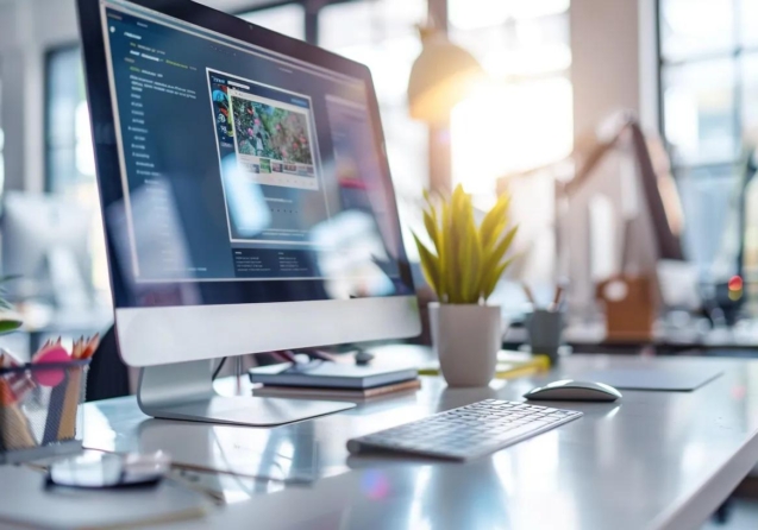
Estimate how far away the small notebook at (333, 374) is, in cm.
113.5
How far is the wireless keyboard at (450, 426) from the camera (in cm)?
72.5
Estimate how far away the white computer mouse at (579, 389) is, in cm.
98.9
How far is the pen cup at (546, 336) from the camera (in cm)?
155.2
